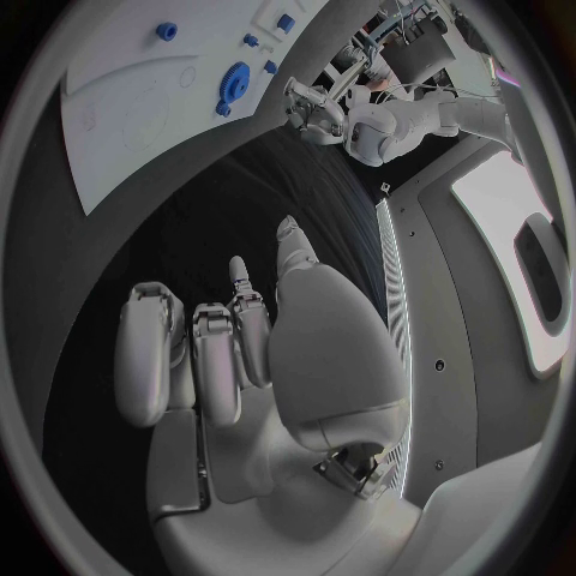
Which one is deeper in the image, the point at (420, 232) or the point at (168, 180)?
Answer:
That would be the point at (420, 232).
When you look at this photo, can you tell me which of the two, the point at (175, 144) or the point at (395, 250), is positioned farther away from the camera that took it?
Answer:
I'd go with the point at (395, 250).
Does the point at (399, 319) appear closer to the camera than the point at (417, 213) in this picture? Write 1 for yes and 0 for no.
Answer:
1
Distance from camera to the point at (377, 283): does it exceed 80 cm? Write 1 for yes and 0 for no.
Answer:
1
